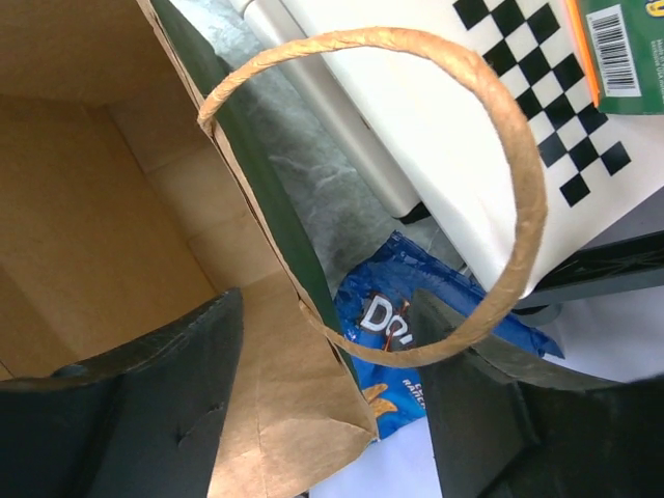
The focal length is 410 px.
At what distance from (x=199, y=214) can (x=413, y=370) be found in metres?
0.263

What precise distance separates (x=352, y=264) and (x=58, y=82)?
0.290 metres

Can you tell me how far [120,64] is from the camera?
27.6 cm

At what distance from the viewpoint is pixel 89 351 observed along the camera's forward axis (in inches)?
7.23

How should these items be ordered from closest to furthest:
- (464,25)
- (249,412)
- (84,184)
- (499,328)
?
(464,25) < (249,412) < (84,184) < (499,328)

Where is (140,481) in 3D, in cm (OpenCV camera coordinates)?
(-3.7, 4.4, 7.6)

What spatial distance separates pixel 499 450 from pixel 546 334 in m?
0.316

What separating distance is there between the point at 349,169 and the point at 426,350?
1.066 ft

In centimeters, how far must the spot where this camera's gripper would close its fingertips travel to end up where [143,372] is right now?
8.1

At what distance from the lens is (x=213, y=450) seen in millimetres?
114

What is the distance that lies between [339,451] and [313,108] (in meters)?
0.294

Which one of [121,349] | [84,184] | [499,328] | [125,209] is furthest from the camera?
[499,328]

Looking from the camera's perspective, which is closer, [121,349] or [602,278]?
[121,349]

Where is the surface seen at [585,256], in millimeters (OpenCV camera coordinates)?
(122, 5, 202)

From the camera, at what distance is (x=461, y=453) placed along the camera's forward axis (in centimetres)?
8.4

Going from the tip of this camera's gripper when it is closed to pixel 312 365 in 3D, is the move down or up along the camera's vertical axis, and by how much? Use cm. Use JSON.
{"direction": "down", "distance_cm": 4.8}

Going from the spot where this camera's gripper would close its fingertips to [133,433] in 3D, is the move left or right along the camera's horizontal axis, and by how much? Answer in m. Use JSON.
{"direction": "left", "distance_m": 0.031}

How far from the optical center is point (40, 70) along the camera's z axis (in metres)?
0.217

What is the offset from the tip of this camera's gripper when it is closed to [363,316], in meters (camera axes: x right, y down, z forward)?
(0.027, 0.046, 0.228)

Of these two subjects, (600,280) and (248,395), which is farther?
(248,395)

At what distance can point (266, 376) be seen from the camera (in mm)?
237

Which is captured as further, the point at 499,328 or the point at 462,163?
the point at 499,328

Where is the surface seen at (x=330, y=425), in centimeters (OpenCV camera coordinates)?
(-0.4, 8.3, 18.9)

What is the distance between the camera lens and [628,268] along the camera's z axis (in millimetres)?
178

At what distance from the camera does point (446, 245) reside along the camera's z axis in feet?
1.457

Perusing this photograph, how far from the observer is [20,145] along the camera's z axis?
8.16 inches

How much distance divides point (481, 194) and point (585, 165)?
0.052 metres
